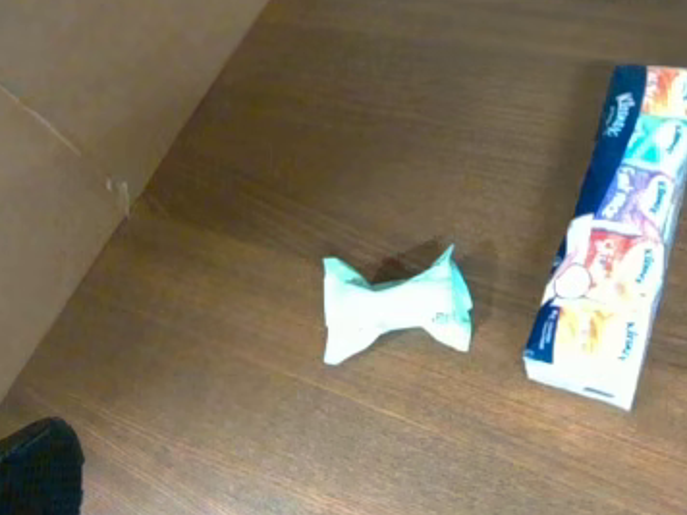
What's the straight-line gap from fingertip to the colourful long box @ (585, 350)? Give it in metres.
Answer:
That's about 0.331 metres.
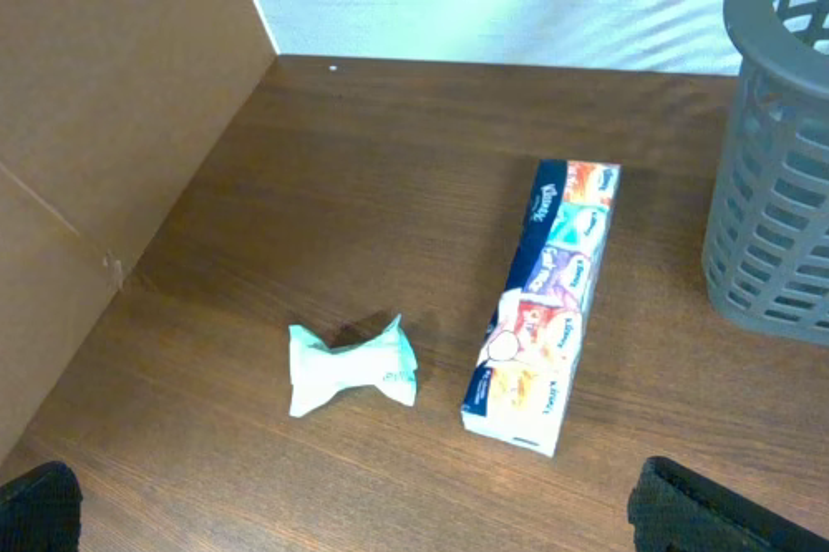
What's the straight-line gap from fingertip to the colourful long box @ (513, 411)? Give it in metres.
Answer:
That's about 0.330 metres.
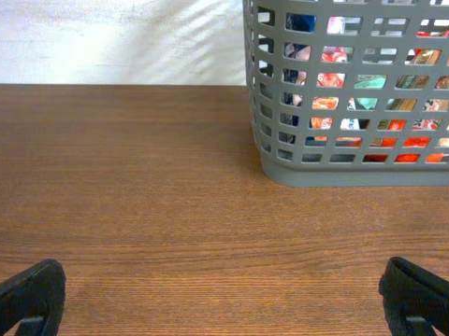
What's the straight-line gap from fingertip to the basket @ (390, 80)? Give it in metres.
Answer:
That's about 0.244 metres.
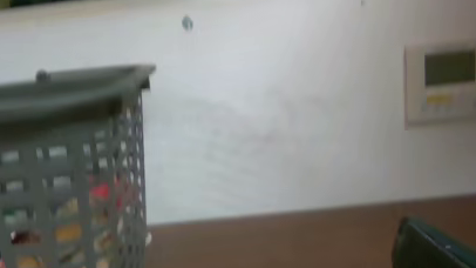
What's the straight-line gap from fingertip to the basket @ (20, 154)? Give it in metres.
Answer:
That's about 0.245 metres.
